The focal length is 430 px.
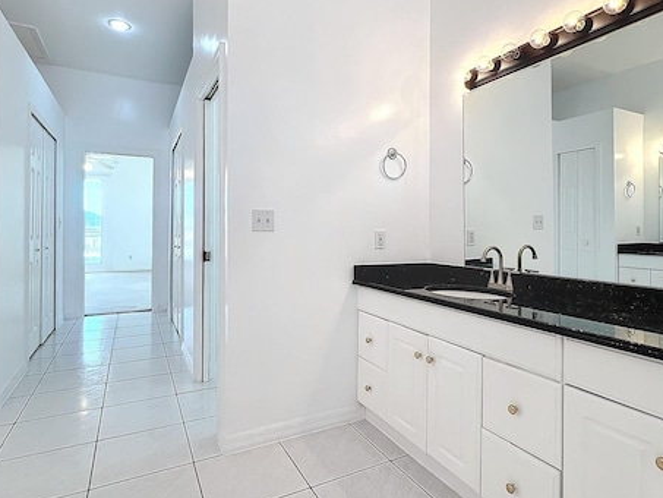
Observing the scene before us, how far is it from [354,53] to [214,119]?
1.12 meters

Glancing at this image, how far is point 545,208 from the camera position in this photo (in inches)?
77.7

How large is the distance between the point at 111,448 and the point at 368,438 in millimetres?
1276

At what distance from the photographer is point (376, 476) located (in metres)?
1.92

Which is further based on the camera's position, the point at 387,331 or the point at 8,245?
the point at 8,245

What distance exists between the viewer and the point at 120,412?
2580 mm

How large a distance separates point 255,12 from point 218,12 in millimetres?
310

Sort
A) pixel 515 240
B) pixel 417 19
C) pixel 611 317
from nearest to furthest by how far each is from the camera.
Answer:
pixel 611 317
pixel 515 240
pixel 417 19

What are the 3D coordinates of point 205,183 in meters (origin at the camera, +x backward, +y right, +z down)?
(-2.96, -0.87, -0.46)

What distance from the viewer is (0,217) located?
2.71 metres

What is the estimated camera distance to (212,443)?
2.24 metres

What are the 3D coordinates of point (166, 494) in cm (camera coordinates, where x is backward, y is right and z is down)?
(-181, -68, 100)

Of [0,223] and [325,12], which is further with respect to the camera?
[0,223]

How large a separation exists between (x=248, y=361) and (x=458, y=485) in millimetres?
1098

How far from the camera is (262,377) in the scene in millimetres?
2196

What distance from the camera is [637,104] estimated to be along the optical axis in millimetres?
1644

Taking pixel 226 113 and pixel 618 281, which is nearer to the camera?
pixel 618 281

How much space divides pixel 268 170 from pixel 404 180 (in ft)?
2.80

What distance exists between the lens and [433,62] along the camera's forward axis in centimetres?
254

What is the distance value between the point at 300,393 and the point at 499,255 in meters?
1.26

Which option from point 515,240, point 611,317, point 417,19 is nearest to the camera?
point 611,317

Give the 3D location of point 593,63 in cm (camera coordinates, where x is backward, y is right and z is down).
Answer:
(-173, 110, -78)

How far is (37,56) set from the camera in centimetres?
446
